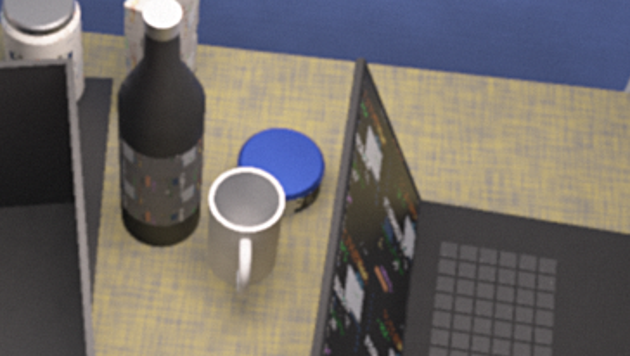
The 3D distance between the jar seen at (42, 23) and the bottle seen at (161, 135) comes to 0.20 m.
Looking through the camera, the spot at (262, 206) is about 1.40 m away.
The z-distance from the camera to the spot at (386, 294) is 1.32 m.
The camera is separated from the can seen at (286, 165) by 1.44 m.
